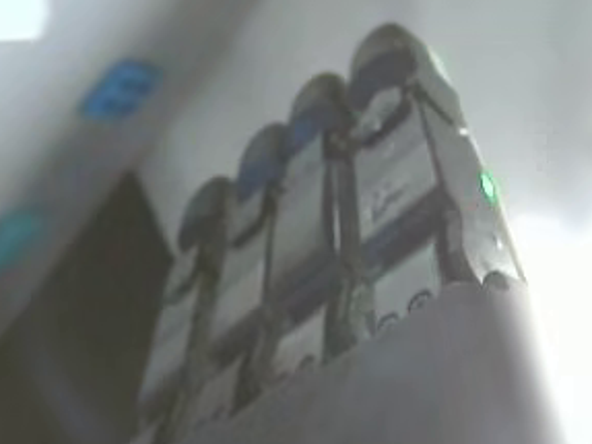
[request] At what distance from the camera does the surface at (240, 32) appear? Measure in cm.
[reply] I'd say 46.1 cm.
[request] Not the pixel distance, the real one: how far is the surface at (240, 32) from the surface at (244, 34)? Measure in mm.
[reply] 3 mm
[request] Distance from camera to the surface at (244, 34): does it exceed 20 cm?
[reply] yes
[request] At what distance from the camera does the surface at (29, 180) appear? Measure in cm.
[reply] Approximately 45.0 cm.
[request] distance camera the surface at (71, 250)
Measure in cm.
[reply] The camera is 59.7 cm from the surface at (71, 250).
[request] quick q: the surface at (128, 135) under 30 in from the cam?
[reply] yes
